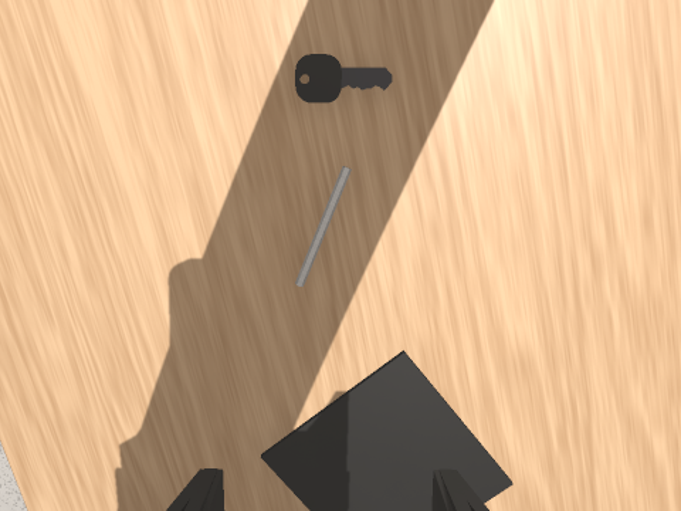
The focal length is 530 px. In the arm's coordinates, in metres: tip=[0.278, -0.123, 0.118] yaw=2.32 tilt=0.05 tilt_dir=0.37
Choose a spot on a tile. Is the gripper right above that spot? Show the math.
Tile: at (383, 447)
Going straight down, the gripper lands at: (333, 322)
Gap right in the image ≈ 0.023 m
Gap up in the image ≈ -0.061 m
Image right, in the arm's axes = (cos(yaw), sin(yaw)) = (cos(2.32), sin(2.32)) = (-0.681, 0.732)
Image up, in the arm's axes = (-sin(yaw), cos(yaw)) = (-0.732, -0.681)
Move = gap right × image right + gap up × image up = 0.023 × (-0.681, 0.732) + (-0.061) × (-0.732, -0.681) = (0.029, 0.058) m
Target = tip + move = (0.278, -0.123) + (0.029, 0.058) = (0.307, -0.065) m
Distance to move = √(0.029² + 0.058²) = 0.065 m
Lined up (within 0.02 m)? 0.065 ≥ 0.02, so no
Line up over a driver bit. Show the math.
Driver bit: at (322, 226)
Going straight down, the gripper lands at: (333, 322)
Gap right in the image ≈ -0.005 m
Gap up in the image ≈ 0.044 m
Image right, in the arm's axes = (cos(yaw), sin(yaw)) = (cos(2.32), sin(2.32)) = (-0.681, 0.732)
Image up, in the arm's axes = (-sin(yaw), cos(yaw)) = (-0.732, -0.681)
Move = gap right × image right + gap up × image up = -0.005 × (-0.681, 0.732) + 0.044 × (-0.732, -0.681) = (-0.029, -0.034) m
Target = tip + move = (0.278, -0.123) + (-0.029, -0.034) = (0.249, -0.157) m
Distance to move = √((-0.029)² + (-0.034)²) = 0.045 m
Lined up before moving (within 0.02 m)? 0.045 ≥ 0.02, so no
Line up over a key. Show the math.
Key: at (335, 78)
Going straight down, the gripper lands at: (333, 322)
Gap right in the image ≈ 0.000 m
Gap up in the image ≈ 0.105 m
Image right, in the arm's axes = (cos(yaw), sin(yaw)) = (cos(2.32), sin(2.32)) = (-0.681, 0.732)
Image up, in the arm's axes = (-sin(yaw), cos(yaw)) = (-0.732, -0.681)
Move = gap right × image right + gap up × image up = 0.000 × (-0.681, 0.732) + 0.105 × (-0.732, -0.681) = (-0.077, -0.072) m
Target = tip + move = (0.278, -0.123) + (-0.077, -0.072) = (0.201, -0.195) m
Distance to move = √((-0.077)² + (-0.072)²) = 0.105 m
Lined up before moving (within 0.02 m)? 0.105 ≥ 0.02, so no
